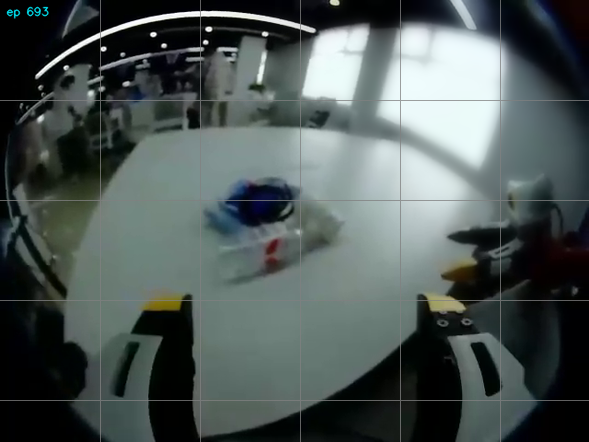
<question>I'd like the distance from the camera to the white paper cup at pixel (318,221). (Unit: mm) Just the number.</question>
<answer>345</answer>
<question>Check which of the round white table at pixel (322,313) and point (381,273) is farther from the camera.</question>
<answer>point (381,273)</answer>
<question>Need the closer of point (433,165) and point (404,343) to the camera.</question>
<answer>point (404,343)</answer>
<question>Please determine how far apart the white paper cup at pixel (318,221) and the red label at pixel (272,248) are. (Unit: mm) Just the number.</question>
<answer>103</answer>
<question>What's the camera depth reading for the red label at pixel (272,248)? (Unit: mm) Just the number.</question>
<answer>281</answer>
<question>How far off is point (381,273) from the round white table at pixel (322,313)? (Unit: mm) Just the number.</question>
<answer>147</answer>
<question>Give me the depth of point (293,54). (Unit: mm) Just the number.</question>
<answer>3873</answer>
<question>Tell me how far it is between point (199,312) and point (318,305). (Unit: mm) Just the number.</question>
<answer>168</answer>
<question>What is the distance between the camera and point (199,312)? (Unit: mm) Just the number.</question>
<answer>213</answer>
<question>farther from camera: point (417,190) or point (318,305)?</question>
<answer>point (417,190)</answer>
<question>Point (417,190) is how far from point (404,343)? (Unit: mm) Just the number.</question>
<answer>685</answer>
